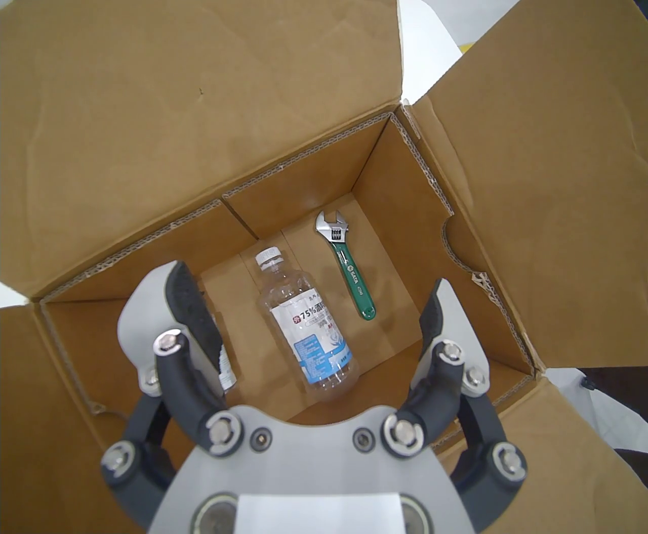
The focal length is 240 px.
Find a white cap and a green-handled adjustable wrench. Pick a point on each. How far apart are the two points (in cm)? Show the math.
White cap: at (271, 253), depth ≈ 27.1 cm
Green-handled adjustable wrench: at (336, 230), depth ≈ 28.7 cm
Gap across the image ≈ 7.9 cm
Depth gap = 28.7 - 27.1 = 1.6 cm
Distance = √(gap across the image² + depth gap²) = √(7.9² + 1.6²) = 8.1 cm
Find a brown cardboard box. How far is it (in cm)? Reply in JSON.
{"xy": [194, 130], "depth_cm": 13.2}
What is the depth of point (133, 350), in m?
0.082
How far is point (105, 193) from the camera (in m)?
0.135
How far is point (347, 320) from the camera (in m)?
0.288
